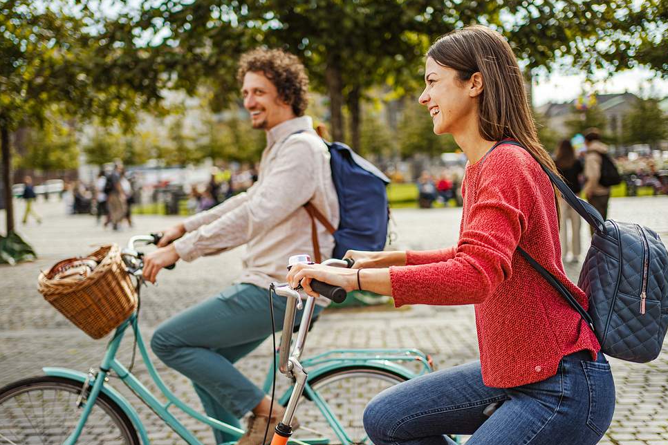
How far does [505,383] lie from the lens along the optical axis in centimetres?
182

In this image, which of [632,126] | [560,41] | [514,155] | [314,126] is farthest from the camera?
[632,126]

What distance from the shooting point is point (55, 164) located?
56306 millimetres

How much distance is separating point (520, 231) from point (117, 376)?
1.90 m

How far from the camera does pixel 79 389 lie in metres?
2.84

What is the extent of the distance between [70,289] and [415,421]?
4.42 ft

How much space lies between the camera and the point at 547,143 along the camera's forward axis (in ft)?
165

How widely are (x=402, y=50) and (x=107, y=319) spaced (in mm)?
7171

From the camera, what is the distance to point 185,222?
129 inches

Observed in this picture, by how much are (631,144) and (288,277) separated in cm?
4559

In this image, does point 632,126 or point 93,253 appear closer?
point 93,253

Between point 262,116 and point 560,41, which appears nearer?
point 262,116

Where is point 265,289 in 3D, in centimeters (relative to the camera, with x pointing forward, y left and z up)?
(291, 28, -28)

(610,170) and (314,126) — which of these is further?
(610,170)

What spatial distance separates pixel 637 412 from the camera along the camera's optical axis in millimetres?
4430

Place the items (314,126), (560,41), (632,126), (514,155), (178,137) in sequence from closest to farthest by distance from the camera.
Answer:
(514,155)
(314,126)
(560,41)
(632,126)
(178,137)

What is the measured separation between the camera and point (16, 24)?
38.0 ft

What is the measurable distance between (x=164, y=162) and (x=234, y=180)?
71.2 feet

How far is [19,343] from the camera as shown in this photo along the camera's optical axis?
689cm

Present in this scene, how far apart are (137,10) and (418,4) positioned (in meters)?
3.58

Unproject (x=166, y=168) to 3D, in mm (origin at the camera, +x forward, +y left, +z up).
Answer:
(53186, 12679, 4054)

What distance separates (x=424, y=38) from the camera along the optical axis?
31.4 ft

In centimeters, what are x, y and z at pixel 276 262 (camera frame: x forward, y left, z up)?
(293, 24, -17)
